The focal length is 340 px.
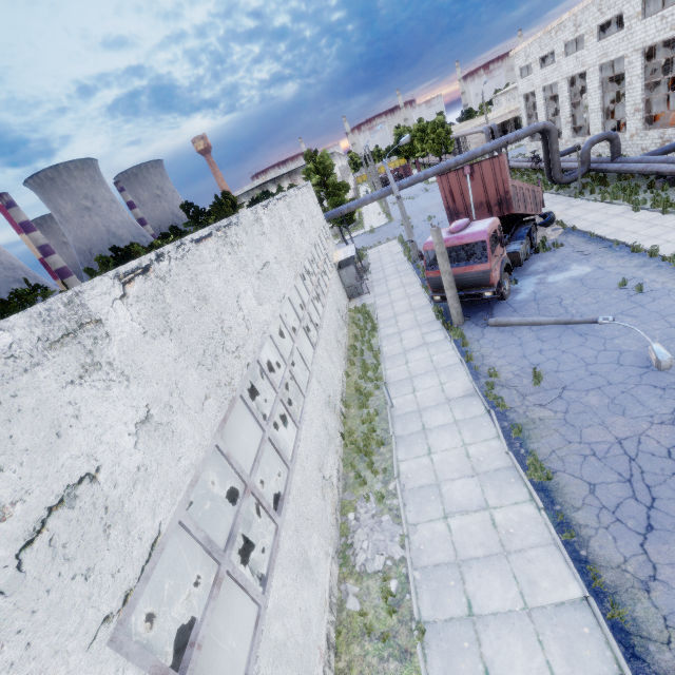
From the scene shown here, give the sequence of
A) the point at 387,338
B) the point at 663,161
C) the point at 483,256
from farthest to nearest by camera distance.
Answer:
the point at 663,161 > the point at 387,338 > the point at 483,256

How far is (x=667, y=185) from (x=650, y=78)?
11.6m

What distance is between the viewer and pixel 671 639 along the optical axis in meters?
5.23

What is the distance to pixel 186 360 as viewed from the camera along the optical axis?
17.6 ft

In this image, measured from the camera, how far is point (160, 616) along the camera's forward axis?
8.77 metres

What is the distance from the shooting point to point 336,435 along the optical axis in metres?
11.4

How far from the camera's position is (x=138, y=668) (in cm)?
327

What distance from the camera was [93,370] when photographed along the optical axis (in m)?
3.81

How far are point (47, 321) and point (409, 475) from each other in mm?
8906

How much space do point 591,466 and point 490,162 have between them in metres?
12.7

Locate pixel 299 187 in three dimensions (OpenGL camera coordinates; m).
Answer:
(-2.22, 8.65, -19.42)

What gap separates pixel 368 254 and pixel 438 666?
29689mm

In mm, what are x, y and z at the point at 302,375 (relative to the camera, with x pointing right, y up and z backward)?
(-1757, -1914, -16781)

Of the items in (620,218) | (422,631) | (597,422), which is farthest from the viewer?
(620,218)

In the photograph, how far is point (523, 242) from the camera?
1664 centimetres

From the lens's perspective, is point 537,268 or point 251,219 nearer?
point 251,219

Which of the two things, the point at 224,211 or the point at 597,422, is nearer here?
the point at 597,422

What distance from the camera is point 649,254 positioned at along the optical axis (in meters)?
14.0

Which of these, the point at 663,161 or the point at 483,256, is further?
the point at 663,161

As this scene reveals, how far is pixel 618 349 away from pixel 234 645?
13.1 meters

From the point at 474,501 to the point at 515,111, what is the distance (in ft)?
221

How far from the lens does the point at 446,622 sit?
6.46 meters

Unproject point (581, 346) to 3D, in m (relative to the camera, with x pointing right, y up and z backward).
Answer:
(8.13, -0.30, -11.24)
